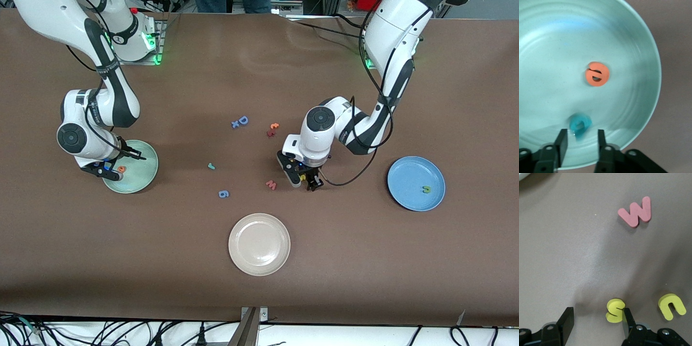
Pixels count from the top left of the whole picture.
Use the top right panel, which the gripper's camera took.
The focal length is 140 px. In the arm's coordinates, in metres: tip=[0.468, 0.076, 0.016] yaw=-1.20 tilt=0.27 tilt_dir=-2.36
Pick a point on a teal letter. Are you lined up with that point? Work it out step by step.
Teal letter: pixel (579, 126)
Going straight down, the gripper lands at: (582, 133)
Gap right in the picture: about -0.003 m
Gap up in the picture: about 0.009 m
Picture right, in the arm's axes = (cos(yaw), sin(yaw)) = (cos(-1.20), sin(-1.20)) = (0.362, -0.932)
Picture up, in the arm's axes = (-sin(yaw), cos(yaw)) = (0.932, 0.362)
Move = gap right * picture right + gap up * picture up = -0.003 * (0.362, -0.932) + 0.009 * (0.932, 0.362) = (0.007, 0.006) m
Goal = tip + move = (0.468, 0.076) + (0.007, 0.006) = (0.475, 0.082) m
Length of the move = sqrt(0.007^2 + 0.006^2) = 0.009 m
Lined up (within 0.02 m)? 0.009 < 0.02, so yes
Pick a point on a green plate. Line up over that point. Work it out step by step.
Green plate: pixel (519, 53)
Going straight down, the gripper lands at: (582, 133)
Gap right in the picture: about -0.059 m
Gap up in the picture: about 0.096 m
Picture right, in the arm's axes = (cos(yaw), sin(yaw)) = (cos(-1.20), sin(-1.20)) = (0.362, -0.932)
Picture up, in the arm's axes = (-sin(yaw), cos(yaw)) = (0.932, 0.362)
Move = gap right * picture right + gap up * picture up = -0.059 * (0.362, -0.932) + 0.096 * (0.932, 0.362) = (0.068, 0.090) m
Goal = tip + move = (0.468, 0.076) + (0.068, 0.090) = (0.536, 0.166) m
Length of the move = sqrt(0.068^2 + 0.090^2) = 0.113 m
Lined up before moving (within 0.02 m)? 0.113 >= 0.02, so no
